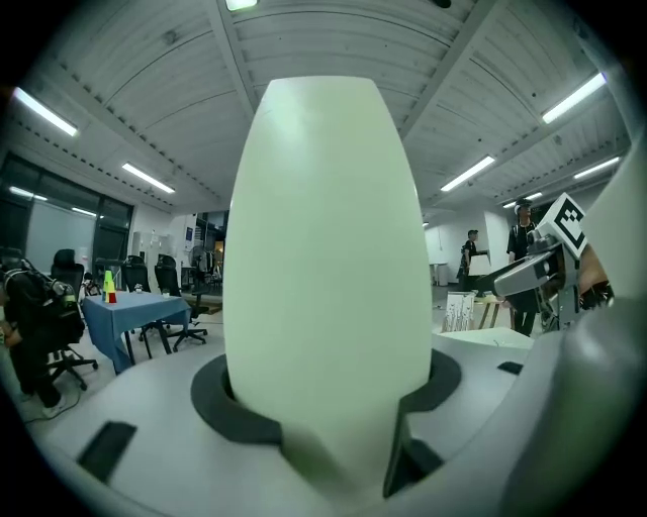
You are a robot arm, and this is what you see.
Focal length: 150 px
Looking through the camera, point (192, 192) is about 9 ft away.
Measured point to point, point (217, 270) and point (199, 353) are 10 ft apart.
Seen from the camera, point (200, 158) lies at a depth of 6 ft.
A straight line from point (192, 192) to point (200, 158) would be 5 ft long.
